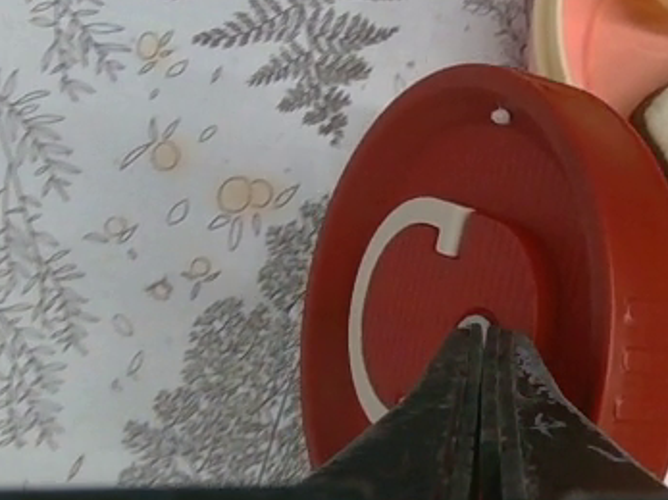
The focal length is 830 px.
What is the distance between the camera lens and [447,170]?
18.2 cm

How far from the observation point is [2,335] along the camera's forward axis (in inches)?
10.88

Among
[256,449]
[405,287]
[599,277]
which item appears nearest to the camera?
[599,277]

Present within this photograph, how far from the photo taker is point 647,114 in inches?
8.65

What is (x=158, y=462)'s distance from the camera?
0.888 ft

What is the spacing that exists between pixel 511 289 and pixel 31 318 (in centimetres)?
17.2

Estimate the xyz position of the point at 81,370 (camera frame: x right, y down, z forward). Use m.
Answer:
(-0.074, 0.037, 0.273)

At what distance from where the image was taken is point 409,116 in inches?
7.49

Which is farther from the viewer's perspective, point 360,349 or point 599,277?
point 360,349

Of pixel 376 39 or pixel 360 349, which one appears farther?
pixel 376 39

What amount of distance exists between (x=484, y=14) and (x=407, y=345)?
0.121 metres

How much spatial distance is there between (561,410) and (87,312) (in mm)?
202

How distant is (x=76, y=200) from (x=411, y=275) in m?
0.130

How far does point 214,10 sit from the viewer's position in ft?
0.869

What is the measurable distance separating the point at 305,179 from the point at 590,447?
0.608 feet

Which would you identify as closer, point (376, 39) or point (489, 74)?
point (489, 74)

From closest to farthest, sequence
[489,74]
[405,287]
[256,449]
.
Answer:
[489,74] → [405,287] → [256,449]

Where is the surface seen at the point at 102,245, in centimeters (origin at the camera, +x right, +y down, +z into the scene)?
(-6.8, -0.1, 27.1)

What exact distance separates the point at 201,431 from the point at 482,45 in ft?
0.485

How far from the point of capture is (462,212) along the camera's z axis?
0.170 meters

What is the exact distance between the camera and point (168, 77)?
26.7 cm

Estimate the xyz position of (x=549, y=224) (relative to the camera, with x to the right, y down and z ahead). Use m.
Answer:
(0.041, -0.005, 0.153)

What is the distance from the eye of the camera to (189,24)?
0.873 feet
